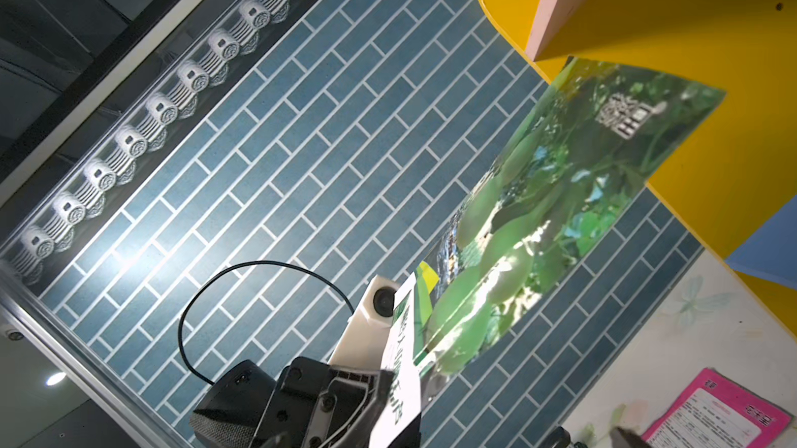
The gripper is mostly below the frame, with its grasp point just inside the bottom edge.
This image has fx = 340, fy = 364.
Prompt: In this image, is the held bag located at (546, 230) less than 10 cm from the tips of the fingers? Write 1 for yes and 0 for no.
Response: 1

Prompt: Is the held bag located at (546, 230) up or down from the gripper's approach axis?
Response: up

